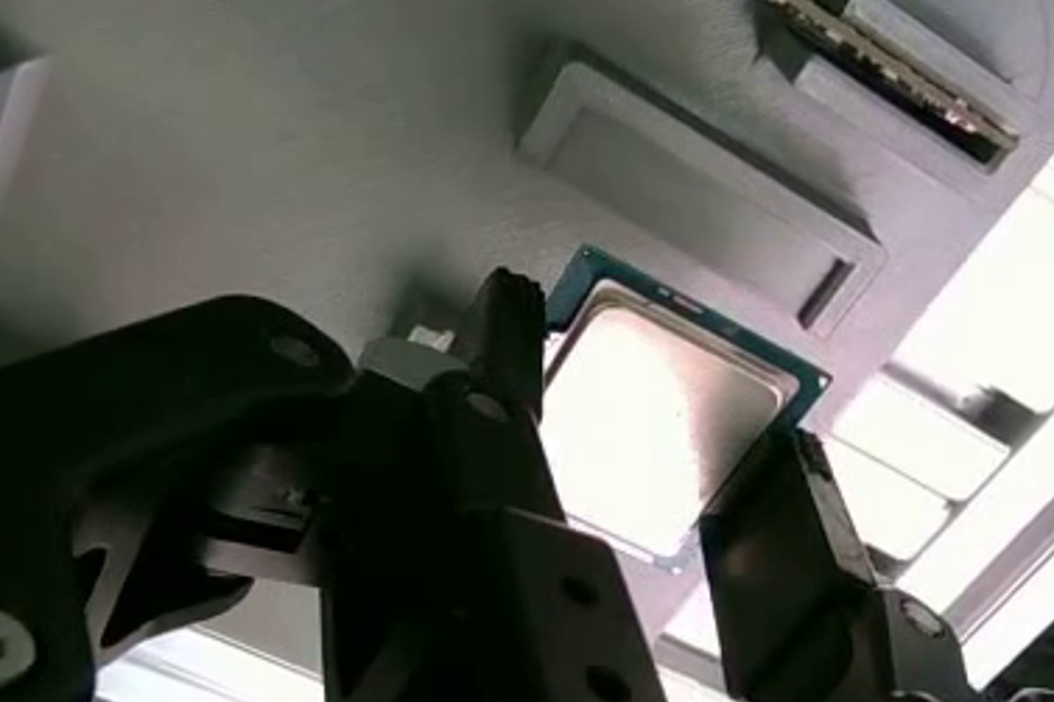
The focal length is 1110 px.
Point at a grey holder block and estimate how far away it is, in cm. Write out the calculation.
Position in the image: (605, 135)
Edges: (546, 98), (861, 291)
Size in the image = sqrt((861 - 546)^2 + (291 - 98)^2) = 369 px
Actual size: about 5.7 cm
Distance = focal length * actual size / size in the image = 1110 * 5.7 / 369 = 17.1 cm
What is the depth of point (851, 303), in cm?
17.5
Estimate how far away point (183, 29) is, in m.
0.163
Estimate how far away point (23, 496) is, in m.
0.079
